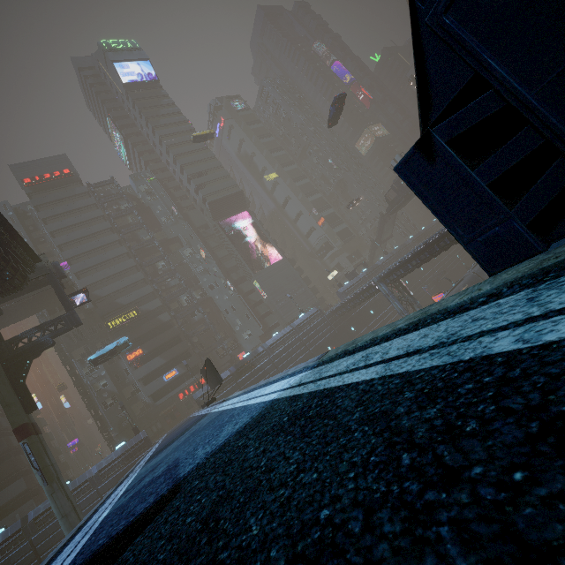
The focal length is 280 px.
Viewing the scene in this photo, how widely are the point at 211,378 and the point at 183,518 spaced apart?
75.7 ft

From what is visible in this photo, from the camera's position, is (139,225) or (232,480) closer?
(232,480)

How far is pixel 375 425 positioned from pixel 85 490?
41.8m

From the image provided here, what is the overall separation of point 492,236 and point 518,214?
8.5 inches

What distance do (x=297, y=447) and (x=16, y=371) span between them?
30847 millimetres

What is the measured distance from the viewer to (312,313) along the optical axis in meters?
47.9

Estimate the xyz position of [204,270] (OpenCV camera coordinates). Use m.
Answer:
(-16.03, -2.45, 57.97)

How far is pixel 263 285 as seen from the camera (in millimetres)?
59156

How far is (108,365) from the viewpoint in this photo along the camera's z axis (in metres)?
45.8

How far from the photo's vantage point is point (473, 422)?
2.96 feet

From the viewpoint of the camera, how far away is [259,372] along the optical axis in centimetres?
4047

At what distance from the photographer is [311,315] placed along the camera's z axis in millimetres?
47656

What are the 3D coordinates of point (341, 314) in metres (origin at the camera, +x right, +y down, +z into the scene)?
(9.84, 5.40, 47.34)

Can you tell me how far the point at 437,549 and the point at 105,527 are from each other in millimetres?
4899

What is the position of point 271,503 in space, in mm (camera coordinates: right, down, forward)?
(-51, 1027, 1312)

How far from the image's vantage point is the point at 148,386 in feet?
144

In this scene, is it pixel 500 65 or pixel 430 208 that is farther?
pixel 430 208

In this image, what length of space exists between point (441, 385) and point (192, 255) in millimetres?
60901

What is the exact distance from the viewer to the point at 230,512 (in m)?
1.52

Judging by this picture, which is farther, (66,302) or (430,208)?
(66,302)

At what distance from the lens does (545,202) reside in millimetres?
1781

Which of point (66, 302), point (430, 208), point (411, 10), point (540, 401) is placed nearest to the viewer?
point (540, 401)

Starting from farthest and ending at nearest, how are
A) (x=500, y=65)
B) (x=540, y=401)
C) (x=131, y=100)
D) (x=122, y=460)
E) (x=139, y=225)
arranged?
(x=131, y=100)
(x=139, y=225)
(x=122, y=460)
(x=500, y=65)
(x=540, y=401)
